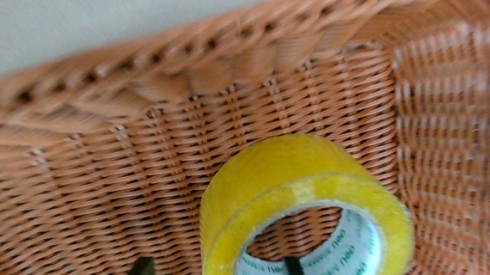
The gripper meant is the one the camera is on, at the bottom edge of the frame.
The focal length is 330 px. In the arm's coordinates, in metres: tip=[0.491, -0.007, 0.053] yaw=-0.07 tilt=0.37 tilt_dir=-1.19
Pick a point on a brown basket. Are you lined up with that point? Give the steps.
Brown basket: pixel (94, 150)
Going straight down, the gripper lands at: (218, 272)
Offset right in the picture ≈ -0.059 m
Offset up in the picture ≈ 0.051 m
Picture right, in the arm's axes = (cos(yaw), sin(yaw)) = (cos(-0.07), sin(-0.07)) = (0.998, -0.070)
Picture up, in the arm's axes = (-sin(yaw), cos(yaw)) = (0.070, 0.998)
Move = offset right · picture right + offset up · picture up = -0.059 · (0.998, -0.070) + 0.051 · (0.070, 0.998) = (-0.055, 0.055) m
Goal = tip + move = (0.491, -0.007) + (-0.055, 0.055) = (0.436, 0.048) m
Distance to move = √((-0.055)² + 0.055²) = 0.078 m
Lined up (within 0.02 m)? 0.078 ≥ 0.02, so no
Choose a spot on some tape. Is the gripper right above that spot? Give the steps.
Tape: pixel (286, 174)
Going straight down, the gripper lands at: (218, 272)
Offset right in the picture ≈ 0.033 m
Offset up in the picture ≈ 0.050 m
Picture right, in the arm's axes = (cos(yaw), sin(yaw)) = (cos(-0.07), sin(-0.07)) = (0.998, -0.070)
Picture up, in the arm's axes = (-sin(yaw), cos(yaw)) = (0.070, 0.998)
Move = offset right · picture right + offset up · picture up = 0.033 · (0.998, -0.070) + 0.050 · (0.070, 0.998) = (0.036, 0.048) m
Goal = tip + move = (0.491, -0.007) + (0.036, 0.048) = (0.527, 0.041) m
Distance to move = √(0.036² + 0.048²) = 0.060 m
Lined up (within 0.02 m)? 0.060 ≥ 0.02, so no
